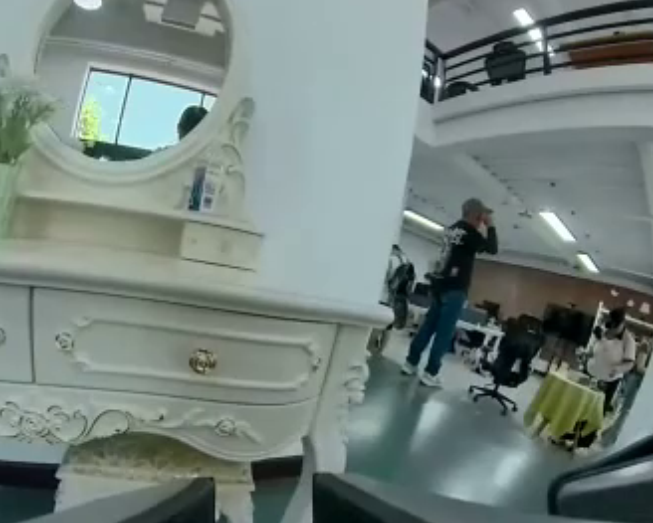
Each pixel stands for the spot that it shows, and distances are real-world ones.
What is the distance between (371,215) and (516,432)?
8.887 ft

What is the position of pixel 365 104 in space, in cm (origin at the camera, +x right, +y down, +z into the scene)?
(13.3, -49.5, 95.9)

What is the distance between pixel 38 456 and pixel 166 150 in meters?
0.932

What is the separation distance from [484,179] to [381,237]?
3727 mm

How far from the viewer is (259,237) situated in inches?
25.87

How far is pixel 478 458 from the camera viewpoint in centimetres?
165.8

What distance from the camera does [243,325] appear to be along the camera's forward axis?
0.339 meters

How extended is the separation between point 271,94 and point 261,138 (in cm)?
12.7

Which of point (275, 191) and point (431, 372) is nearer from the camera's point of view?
point (275, 191)

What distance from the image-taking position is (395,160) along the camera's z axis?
1.058m

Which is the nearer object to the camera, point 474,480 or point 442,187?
point 474,480

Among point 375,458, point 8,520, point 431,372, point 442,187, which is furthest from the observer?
point 442,187

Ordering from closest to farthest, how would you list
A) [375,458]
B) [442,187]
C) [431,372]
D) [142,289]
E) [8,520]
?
1. [142,289]
2. [8,520]
3. [375,458]
4. [431,372]
5. [442,187]

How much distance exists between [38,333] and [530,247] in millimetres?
7356

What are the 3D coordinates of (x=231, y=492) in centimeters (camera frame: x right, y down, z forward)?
(-15.4, 40.8, 41.3)

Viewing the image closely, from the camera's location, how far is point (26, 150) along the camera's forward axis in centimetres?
36.9

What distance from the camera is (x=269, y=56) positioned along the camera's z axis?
76.4cm

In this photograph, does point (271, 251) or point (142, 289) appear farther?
point (271, 251)

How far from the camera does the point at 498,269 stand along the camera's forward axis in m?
6.625

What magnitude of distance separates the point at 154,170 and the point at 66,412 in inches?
21.29

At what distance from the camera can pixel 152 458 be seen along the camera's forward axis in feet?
1.242

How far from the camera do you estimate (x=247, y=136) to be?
0.747 metres

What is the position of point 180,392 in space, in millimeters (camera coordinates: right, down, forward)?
(-177, 158, 314)
